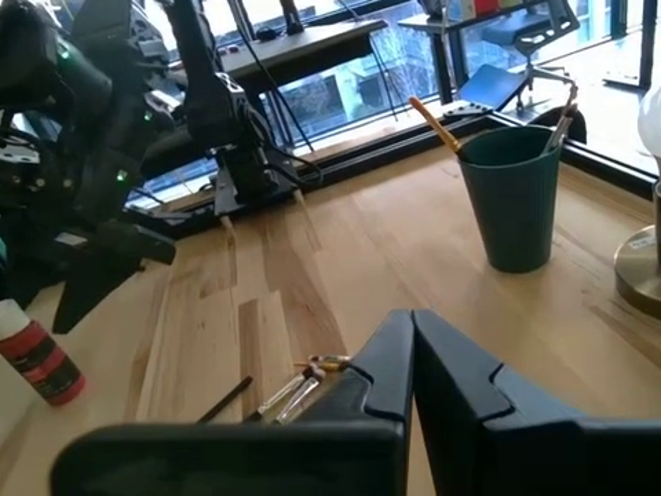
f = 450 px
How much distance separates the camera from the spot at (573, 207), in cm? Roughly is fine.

Approximately 43 cm

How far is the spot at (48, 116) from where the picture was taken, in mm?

Approximately 356 mm

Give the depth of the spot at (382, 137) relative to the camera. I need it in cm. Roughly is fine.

Approximately 72 cm

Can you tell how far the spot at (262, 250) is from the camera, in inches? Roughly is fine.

Approximately 22 in

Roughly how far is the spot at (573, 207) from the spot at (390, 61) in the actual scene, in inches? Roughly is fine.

Approximately 136 in

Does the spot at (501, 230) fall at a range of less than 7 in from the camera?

No

